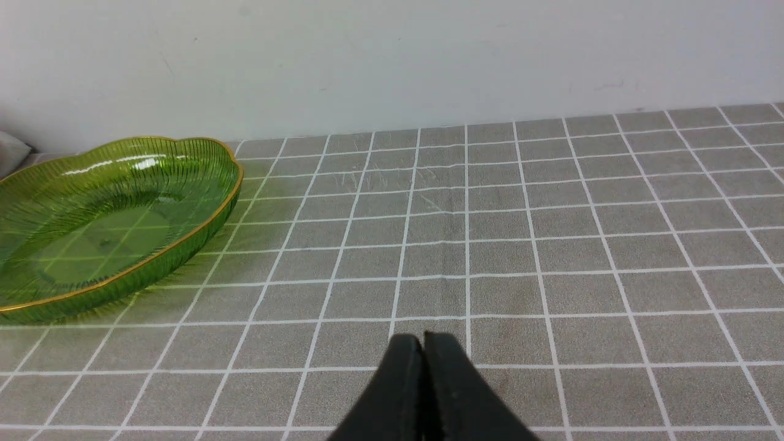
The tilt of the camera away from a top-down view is 56°.
